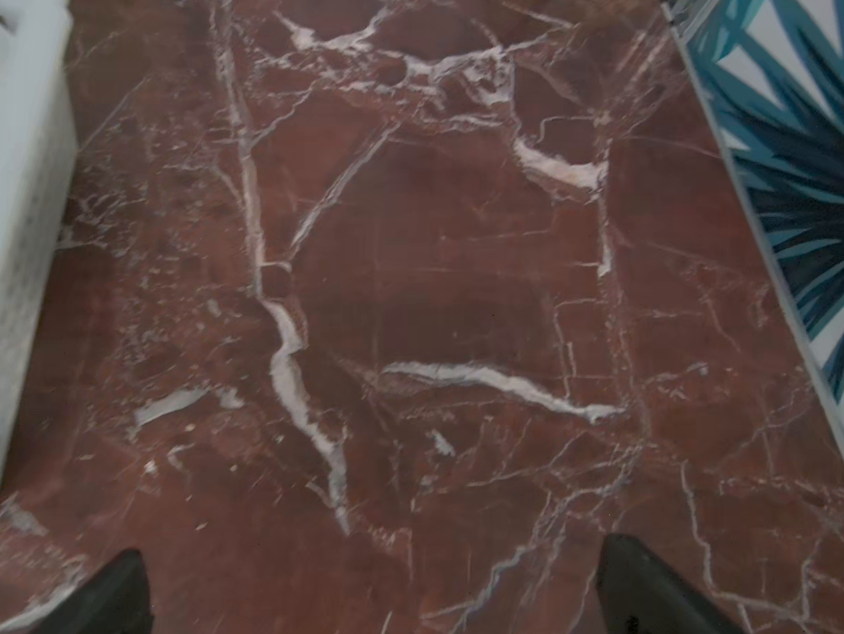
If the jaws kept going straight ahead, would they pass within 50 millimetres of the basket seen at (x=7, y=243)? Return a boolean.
false
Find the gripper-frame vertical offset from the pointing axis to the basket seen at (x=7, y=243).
up 36 millimetres
